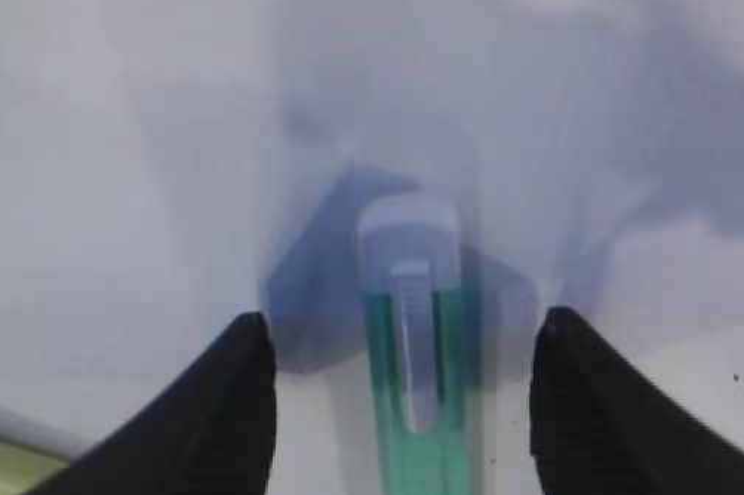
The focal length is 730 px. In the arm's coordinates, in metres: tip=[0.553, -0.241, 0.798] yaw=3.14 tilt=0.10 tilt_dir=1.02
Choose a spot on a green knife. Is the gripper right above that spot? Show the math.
Green knife: at (417, 445)
Going straight down, the gripper lands at: (397, 332)
Offset right in the image ≈ 0.003 m
Offset up in the image ≈ -0.015 m
Image right, in the arm's axes = (cos(yaw), sin(yaw)) = (cos(3.14), sin(3.14)) = (-1.000, 0.002)
Image up, in the arm's axes = (-sin(yaw), cos(yaw)) = (-0.002, -1.000)
Move = offset right × image right + offset up × image up = 0.003 × (-1.000, 0.002) + (-0.015) × (-0.002, -1.000) = (-0.003, 0.015) m
Goal = tip + move = (0.553, -0.241) + (-0.003, 0.015) = (0.550, -0.226) m
Length of the move = √((-0.003)² + 0.015²) = 0.015 m
Lined up (within 0.02 m)? 0.015 < 0.02, so yes
